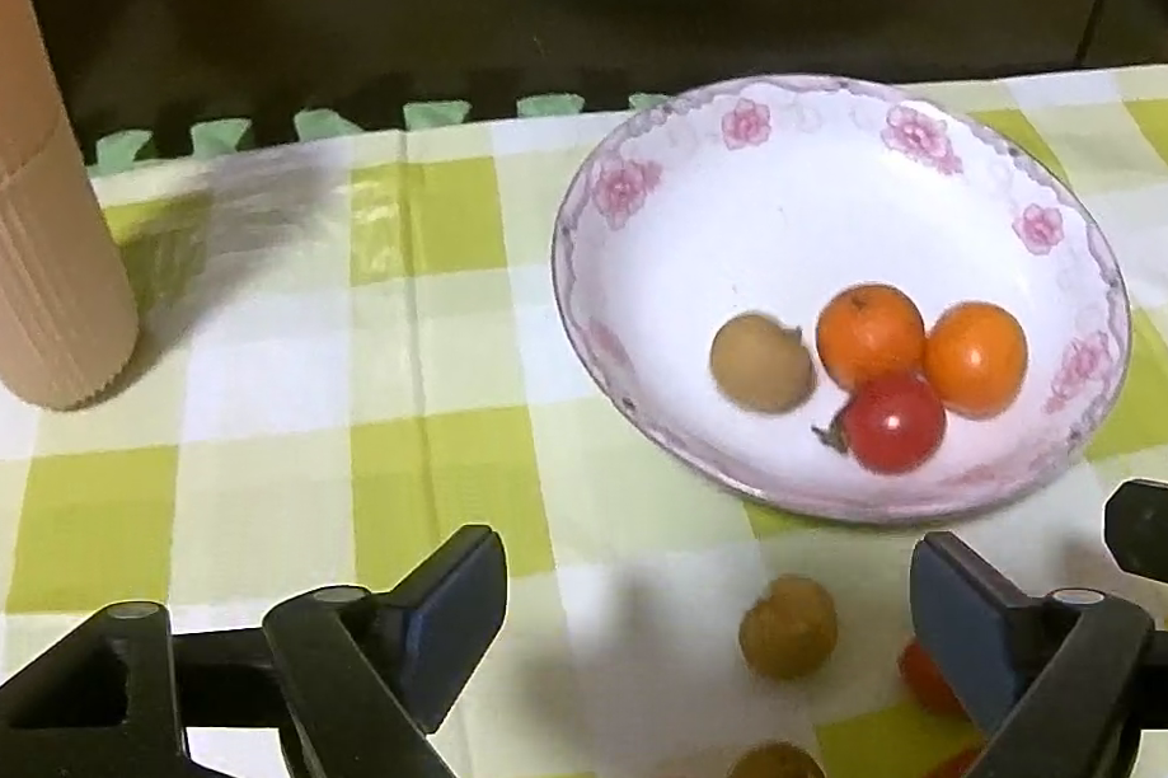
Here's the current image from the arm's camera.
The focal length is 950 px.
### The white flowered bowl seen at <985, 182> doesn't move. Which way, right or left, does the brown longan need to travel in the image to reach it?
Right.

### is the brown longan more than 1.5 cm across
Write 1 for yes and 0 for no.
1

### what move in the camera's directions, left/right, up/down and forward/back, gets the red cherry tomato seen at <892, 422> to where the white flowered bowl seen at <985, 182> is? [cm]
5.0 cm right, 7.9 cm up and 7.7 cm forward.

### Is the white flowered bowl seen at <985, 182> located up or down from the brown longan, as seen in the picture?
Up.

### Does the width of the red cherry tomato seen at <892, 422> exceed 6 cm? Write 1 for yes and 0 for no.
0

